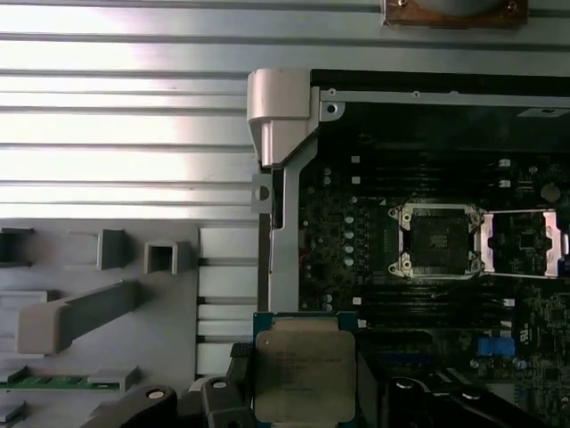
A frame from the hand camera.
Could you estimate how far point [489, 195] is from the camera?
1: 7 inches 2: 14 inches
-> 2
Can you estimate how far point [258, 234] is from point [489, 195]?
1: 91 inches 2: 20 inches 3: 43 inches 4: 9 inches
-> 4
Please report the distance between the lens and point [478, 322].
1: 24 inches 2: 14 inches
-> 2
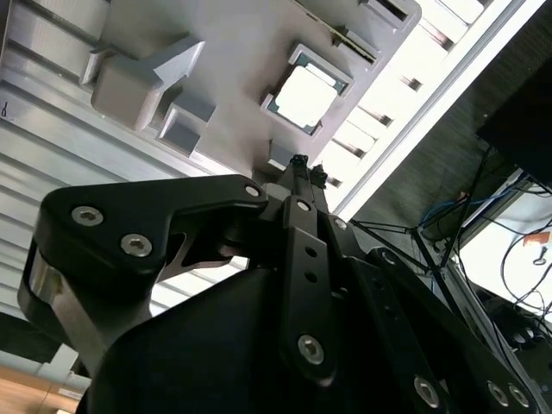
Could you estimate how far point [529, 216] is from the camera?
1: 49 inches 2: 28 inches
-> 1
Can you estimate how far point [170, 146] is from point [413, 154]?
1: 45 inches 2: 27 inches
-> 1
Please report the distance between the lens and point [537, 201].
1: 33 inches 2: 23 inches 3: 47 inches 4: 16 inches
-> 3
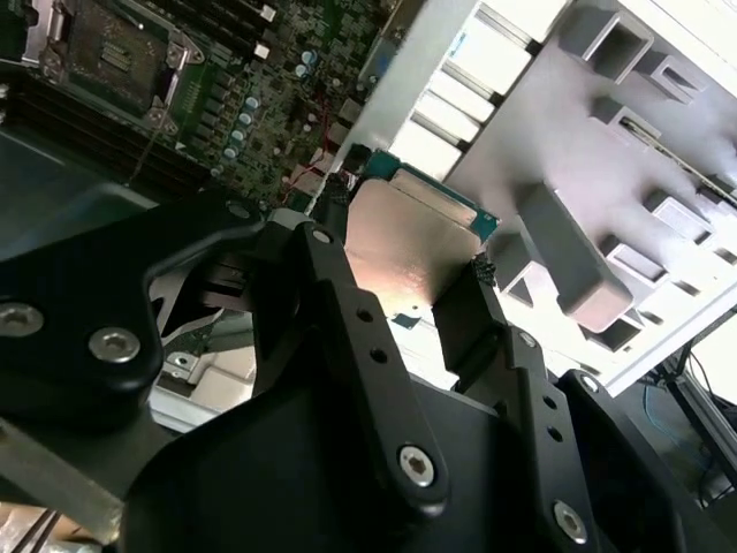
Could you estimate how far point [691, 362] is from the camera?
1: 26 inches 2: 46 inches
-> 2
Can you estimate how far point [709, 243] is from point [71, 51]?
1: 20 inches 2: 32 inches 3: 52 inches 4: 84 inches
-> 1
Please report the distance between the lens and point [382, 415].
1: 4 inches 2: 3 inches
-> 2
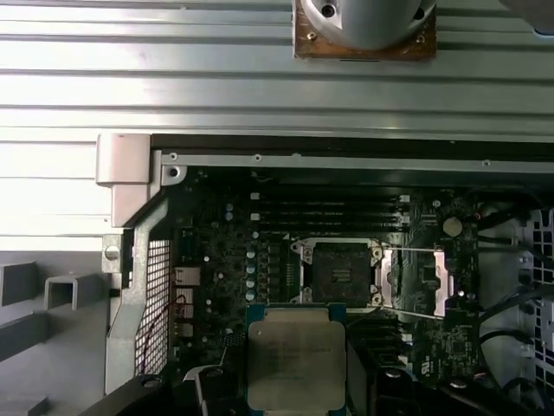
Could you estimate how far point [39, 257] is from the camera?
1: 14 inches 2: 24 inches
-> 1
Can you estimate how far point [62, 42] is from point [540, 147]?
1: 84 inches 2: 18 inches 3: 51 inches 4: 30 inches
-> 2
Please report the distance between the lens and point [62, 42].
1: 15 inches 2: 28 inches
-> 1
